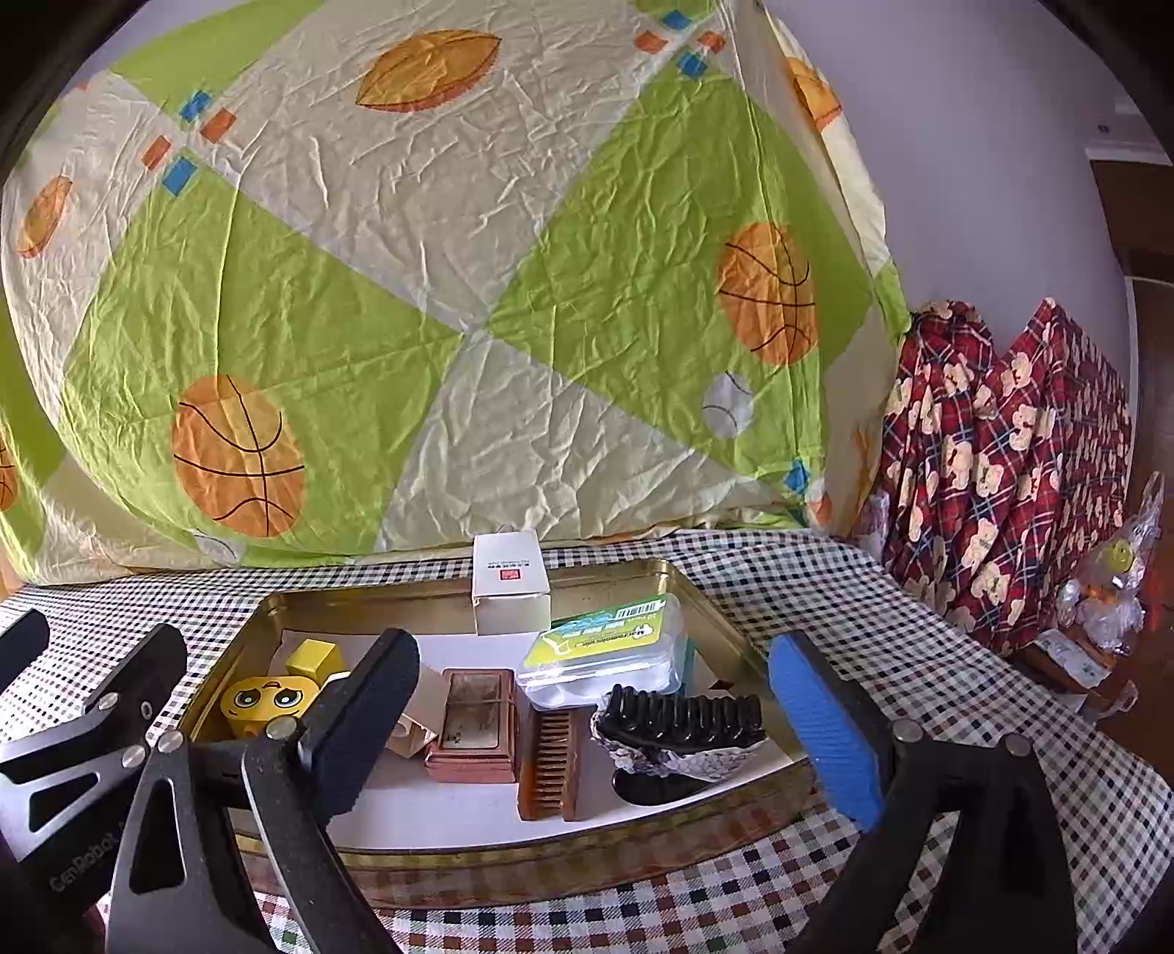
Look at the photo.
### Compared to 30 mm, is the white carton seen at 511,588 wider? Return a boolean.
true

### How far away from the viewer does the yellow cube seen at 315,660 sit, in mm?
216 mm

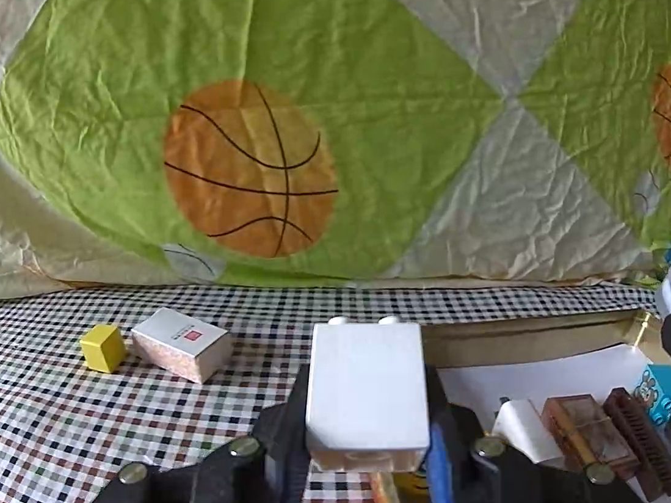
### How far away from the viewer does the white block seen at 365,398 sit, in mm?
93 mm

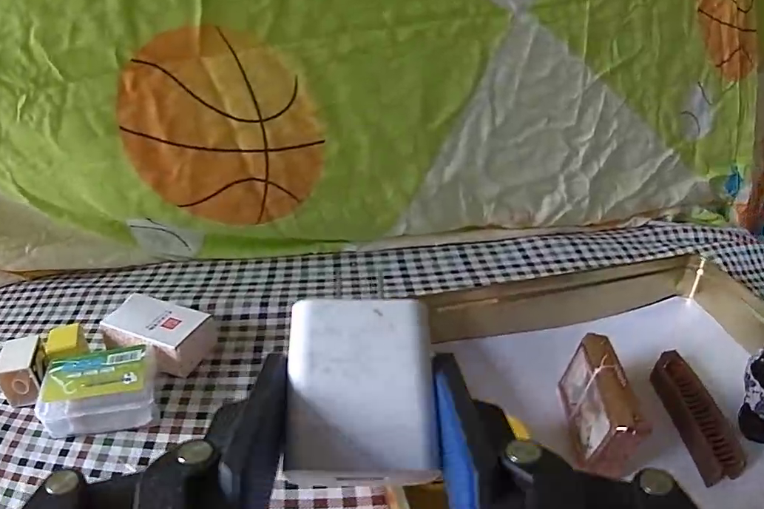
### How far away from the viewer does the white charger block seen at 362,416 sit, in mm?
101 mm

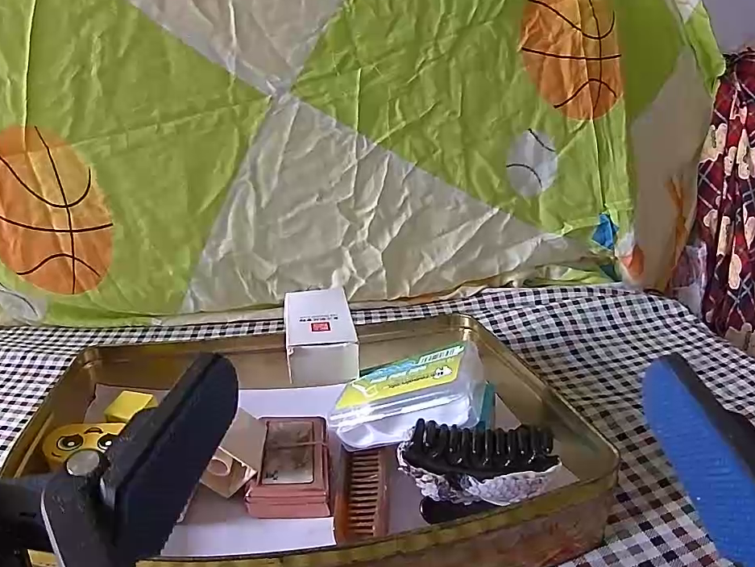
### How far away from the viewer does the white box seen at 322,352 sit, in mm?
262 mm

